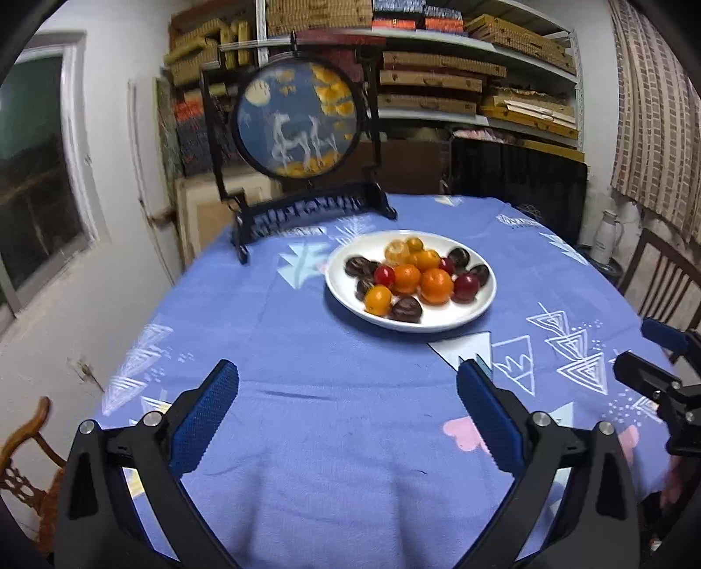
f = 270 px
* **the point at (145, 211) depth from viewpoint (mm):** 1097
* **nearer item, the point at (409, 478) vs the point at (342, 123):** point at (409, 478)
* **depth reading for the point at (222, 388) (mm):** 94
